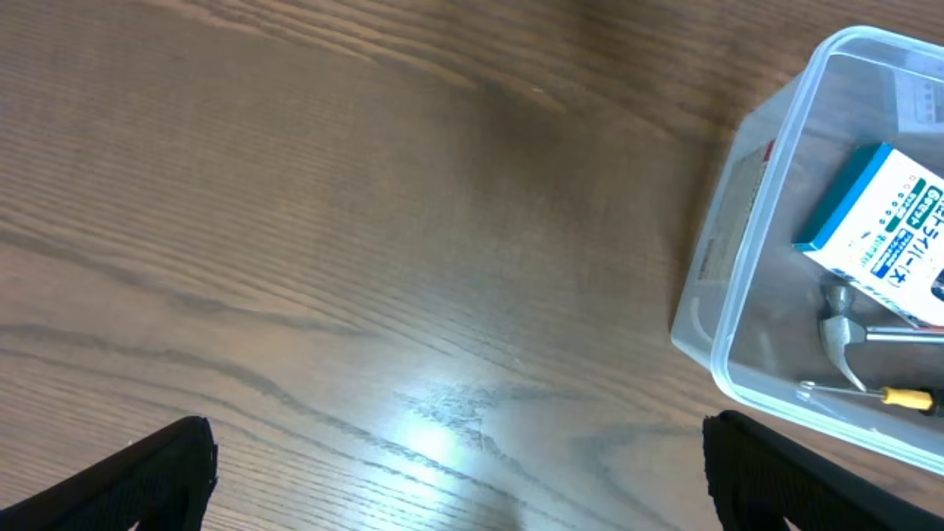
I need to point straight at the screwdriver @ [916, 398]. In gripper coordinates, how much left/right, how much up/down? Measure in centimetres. Move 28.1 centimetres right and 13.6 centimetres down.
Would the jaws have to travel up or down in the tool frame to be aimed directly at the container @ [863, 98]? Go up.
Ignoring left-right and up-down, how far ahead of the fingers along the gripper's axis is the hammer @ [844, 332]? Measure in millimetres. That'd be 189 millimetres.
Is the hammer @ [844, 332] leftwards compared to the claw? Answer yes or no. no
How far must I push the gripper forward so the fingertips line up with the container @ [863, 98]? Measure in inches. About 8.6 inches, forward only.
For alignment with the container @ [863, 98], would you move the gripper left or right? Right!
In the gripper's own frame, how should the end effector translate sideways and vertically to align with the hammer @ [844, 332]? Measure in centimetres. Shift 24.1 centimetres right and 10.3 centimetres down.
